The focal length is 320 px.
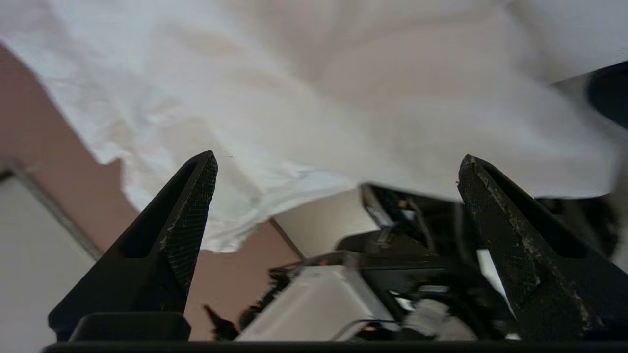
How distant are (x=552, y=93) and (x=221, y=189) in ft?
1.631

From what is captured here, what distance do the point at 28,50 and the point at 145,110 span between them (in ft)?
1.729

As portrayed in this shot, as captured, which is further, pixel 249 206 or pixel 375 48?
pixel 249 206

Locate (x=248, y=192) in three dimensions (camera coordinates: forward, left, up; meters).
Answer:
(0.594, 0.128, -0.033)

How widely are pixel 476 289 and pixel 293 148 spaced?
0.918 ft

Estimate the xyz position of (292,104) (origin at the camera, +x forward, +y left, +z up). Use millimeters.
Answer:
(256, 19, 57)

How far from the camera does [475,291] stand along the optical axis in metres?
0.373

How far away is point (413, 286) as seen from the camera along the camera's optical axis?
17.65 inches

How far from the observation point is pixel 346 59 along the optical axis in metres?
0.223

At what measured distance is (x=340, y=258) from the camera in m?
0.663

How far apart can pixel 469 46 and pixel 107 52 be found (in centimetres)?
44.0

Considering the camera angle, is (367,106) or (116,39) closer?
(367,106)

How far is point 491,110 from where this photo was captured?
195 millimetres

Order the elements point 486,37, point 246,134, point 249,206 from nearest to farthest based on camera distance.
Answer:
point 486,37 < point 246,134 < point 249,206

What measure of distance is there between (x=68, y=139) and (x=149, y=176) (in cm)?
143.7

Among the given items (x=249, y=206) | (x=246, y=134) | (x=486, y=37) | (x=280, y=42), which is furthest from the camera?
(x=249, y=206)

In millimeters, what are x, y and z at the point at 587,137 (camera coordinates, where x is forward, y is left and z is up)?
(200, -172, 24)

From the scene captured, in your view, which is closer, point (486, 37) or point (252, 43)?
point (486, 37)

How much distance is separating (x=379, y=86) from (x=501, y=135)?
8.4cm

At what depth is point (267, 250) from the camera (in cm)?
243.5

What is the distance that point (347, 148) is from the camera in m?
0.246

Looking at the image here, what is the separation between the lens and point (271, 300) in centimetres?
88.1

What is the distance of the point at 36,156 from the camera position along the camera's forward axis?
66.98 inches
